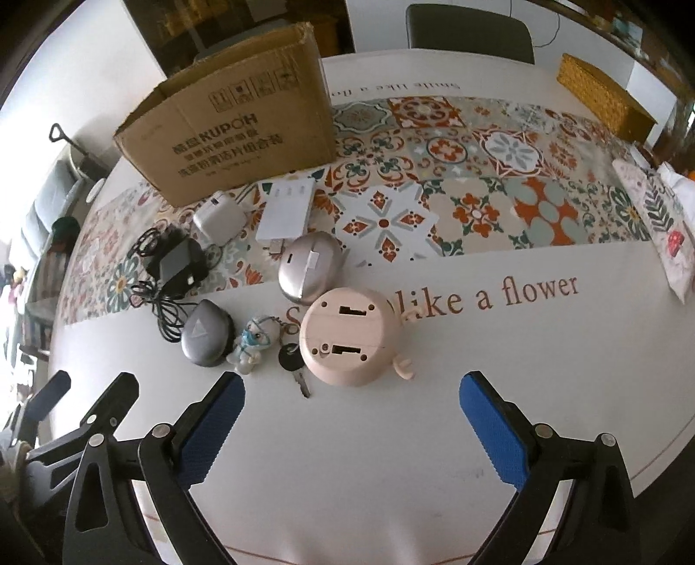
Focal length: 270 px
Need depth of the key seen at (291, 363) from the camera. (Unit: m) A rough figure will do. ~0.20 m
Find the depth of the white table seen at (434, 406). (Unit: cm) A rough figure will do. ~18 cm
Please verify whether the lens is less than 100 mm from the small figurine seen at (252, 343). no
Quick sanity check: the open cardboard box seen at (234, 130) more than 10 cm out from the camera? yes
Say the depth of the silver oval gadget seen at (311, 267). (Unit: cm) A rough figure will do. ~20 cm
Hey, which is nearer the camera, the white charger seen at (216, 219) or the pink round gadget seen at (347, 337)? the pink round gadget
